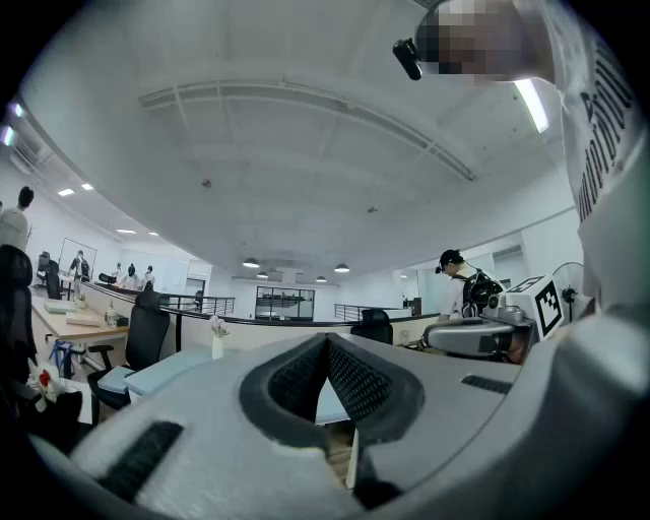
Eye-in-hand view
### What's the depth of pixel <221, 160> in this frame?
232 cm

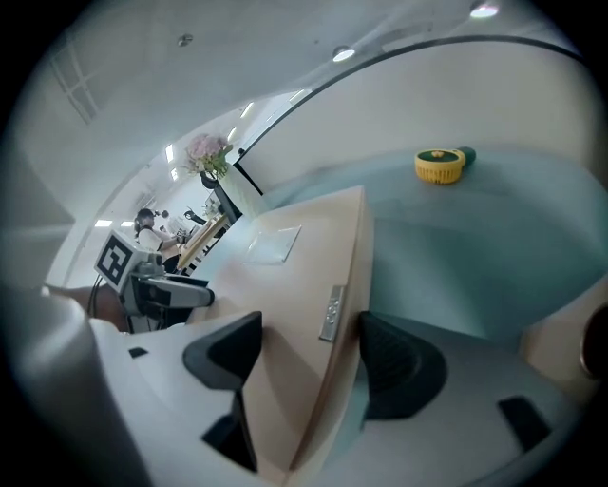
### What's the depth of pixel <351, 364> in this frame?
7 cm

